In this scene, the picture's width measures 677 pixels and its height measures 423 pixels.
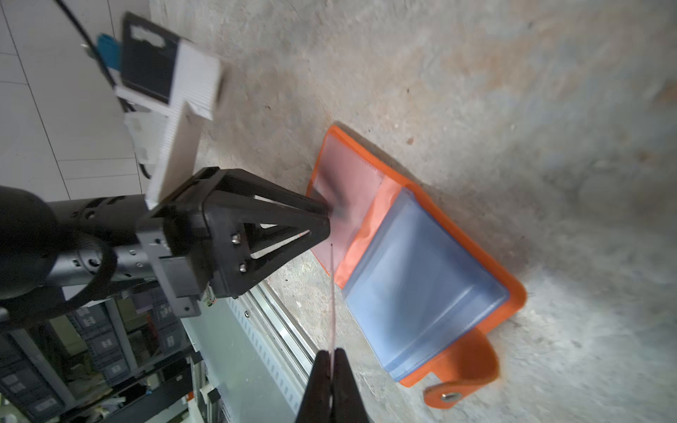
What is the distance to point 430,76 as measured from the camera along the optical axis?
122 mm

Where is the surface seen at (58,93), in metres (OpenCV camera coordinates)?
(-0.465, -0.221, 0.411)

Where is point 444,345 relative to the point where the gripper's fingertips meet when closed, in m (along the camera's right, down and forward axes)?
(0.062, 0.007, 0.029)

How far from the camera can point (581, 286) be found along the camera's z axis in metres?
0.099

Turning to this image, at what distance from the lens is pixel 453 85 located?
0.379 ft

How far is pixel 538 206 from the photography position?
103 millimetres

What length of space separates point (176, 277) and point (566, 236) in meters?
0.189

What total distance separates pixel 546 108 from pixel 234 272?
6.88 inches

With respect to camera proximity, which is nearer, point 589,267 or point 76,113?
point 589,267

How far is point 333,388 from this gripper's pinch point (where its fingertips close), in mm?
22

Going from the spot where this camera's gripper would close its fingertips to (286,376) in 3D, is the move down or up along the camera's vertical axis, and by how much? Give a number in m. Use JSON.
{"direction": "down", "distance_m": 0.131}

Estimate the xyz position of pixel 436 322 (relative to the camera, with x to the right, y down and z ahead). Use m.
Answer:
(0.058, 0.047, 0.125)

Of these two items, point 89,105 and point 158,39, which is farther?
point 89,105

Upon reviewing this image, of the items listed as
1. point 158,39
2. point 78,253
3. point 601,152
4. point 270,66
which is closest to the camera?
point 601,152

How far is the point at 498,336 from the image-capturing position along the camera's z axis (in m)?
0.127

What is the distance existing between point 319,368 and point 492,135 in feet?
0.391

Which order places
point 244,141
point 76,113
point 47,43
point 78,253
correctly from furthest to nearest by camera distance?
point 76,113 → point 47,43 → point 244,141 → point 78,253

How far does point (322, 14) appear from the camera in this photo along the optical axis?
0.159 metres

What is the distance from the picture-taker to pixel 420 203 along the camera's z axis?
5.08 inches

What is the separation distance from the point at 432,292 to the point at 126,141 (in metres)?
0.649

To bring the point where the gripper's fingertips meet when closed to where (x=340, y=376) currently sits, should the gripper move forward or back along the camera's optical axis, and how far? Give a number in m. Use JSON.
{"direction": "back", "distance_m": 0.017}

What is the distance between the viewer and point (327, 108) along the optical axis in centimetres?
17.3

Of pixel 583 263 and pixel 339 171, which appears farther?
pixel 339 171

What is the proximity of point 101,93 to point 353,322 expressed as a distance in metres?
0.595

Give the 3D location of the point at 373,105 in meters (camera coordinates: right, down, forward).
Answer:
(0.029, -0.071, 0.147)

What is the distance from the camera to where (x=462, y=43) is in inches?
4.31
